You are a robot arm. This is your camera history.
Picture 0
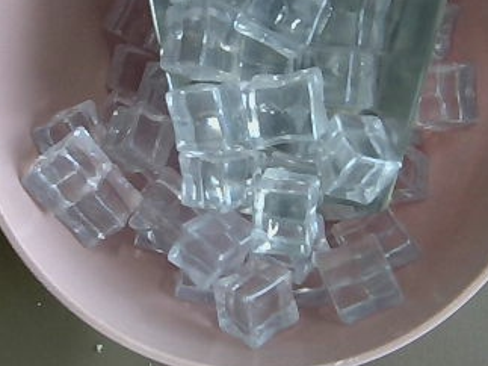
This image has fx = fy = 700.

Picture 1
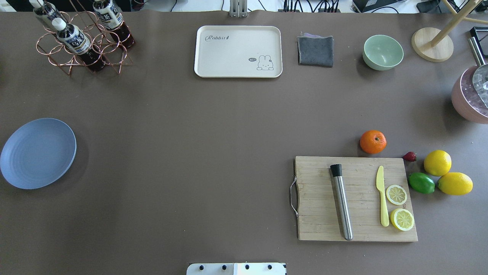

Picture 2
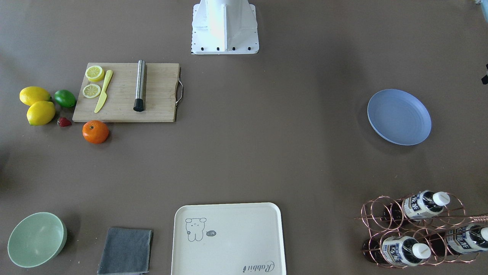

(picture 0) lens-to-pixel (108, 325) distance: 0.230 meters
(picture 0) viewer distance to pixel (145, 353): 0.231 meters
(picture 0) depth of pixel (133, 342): 0.231 meters
